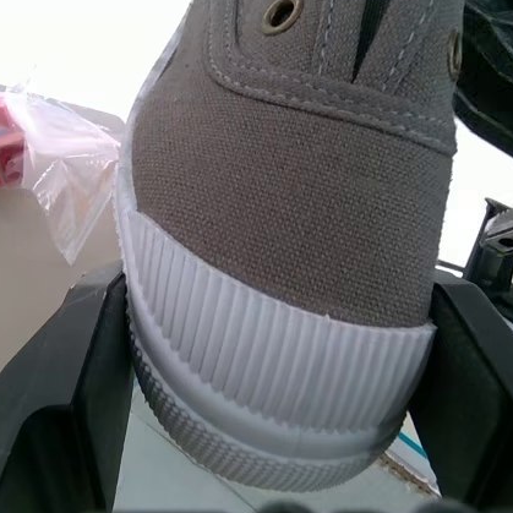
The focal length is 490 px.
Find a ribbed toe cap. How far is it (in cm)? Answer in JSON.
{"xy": [271, 348], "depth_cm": 6.5}
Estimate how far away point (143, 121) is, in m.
0.08
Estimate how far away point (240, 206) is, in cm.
6.9
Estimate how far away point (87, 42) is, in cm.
68.1
